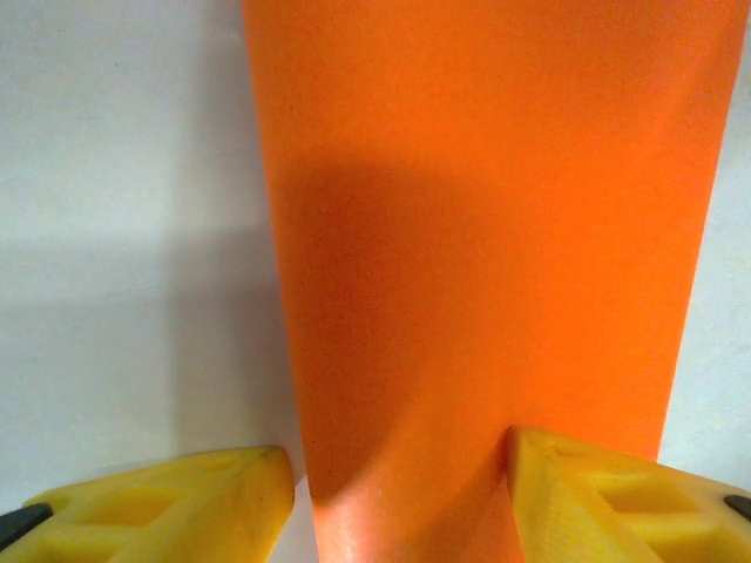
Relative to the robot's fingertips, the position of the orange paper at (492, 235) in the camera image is higher.
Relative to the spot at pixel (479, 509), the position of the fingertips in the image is higher.
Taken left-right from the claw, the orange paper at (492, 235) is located 0.017m right.
